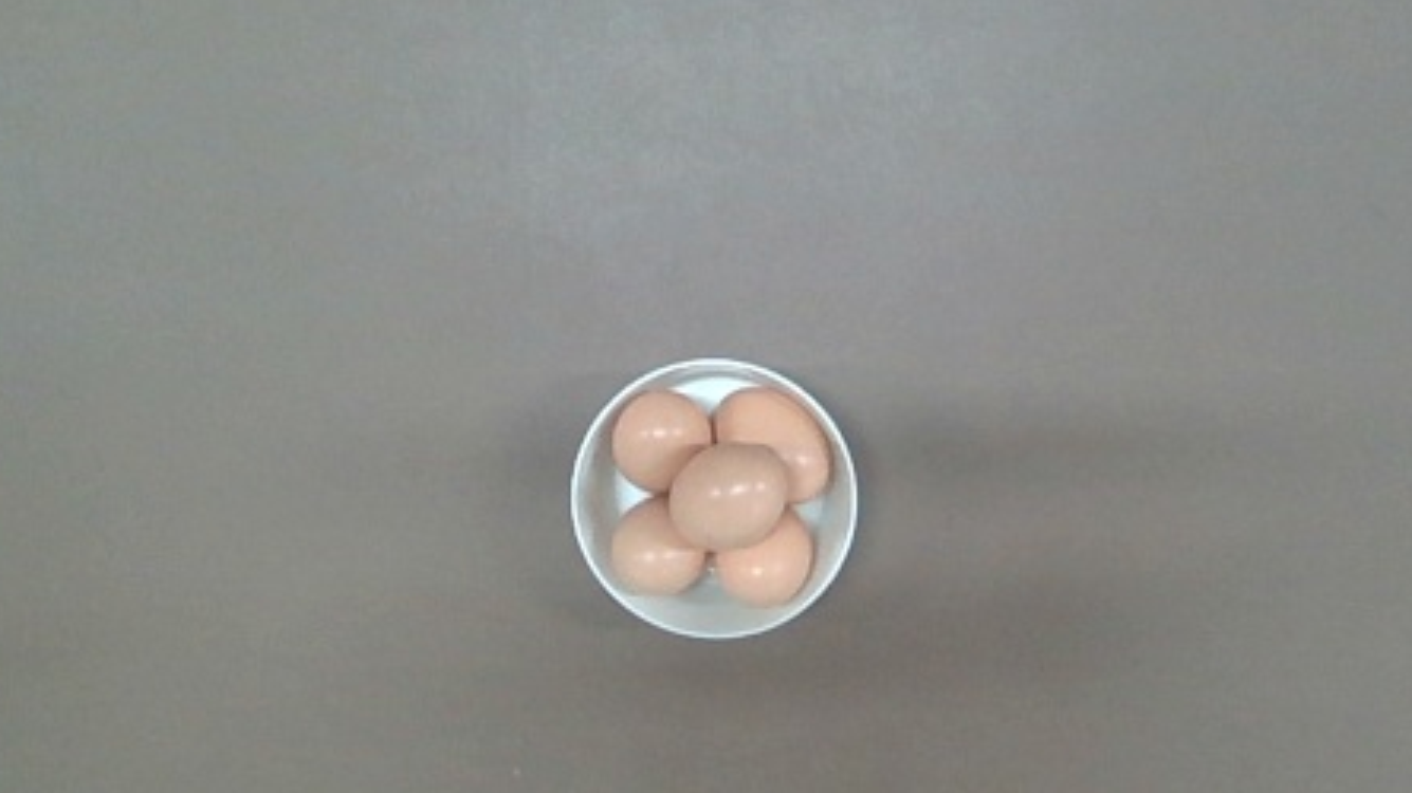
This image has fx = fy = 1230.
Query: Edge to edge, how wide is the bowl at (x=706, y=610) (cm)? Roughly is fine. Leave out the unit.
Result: 12
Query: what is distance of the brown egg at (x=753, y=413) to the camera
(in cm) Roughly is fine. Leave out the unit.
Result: 52
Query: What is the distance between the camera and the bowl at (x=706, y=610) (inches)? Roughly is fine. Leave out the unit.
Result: 21
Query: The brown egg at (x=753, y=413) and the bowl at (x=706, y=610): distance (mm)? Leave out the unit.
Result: 87
